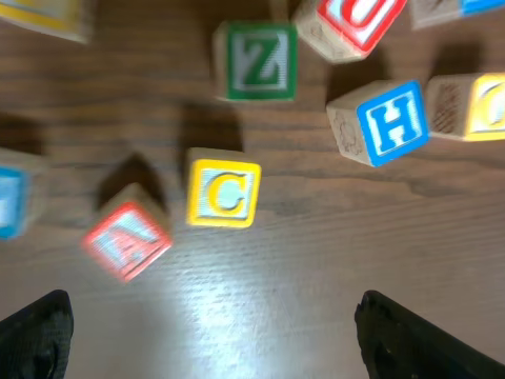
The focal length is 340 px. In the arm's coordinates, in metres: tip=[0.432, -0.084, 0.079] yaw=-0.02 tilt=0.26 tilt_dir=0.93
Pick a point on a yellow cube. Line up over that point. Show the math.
Yellow cube: at (479, 104)
Where the gripper would land: (184, 211)
Offset right in the image ≈ 0.134 m
Offset up in the image ≈ 0.057 m
Image right, in the arm's axes = (cos(yaw), sin(yaw)) = (cos(-0.02), sin(-0.02)) = (1.000, -0.020)
Image up, in the arm's axes = (-sin(yaw), cos(yaw)) = (0.020, 1.000)
Move = offset right × image right + offset up × image up = 0.134 × (1.000, -0.020) + 0.057 × (0.020, 1.000) = (0.135, 0.054) m
Goal = tip + move = (0.432, -0.084) + (0.135, 0.054) = (0.567, -0.030) m
Length of the move = √(0.135² + 0.054²) = 0.145 m
Lined up before the move (within 0.02 m)? 0.145 ≥ 0.02, so no
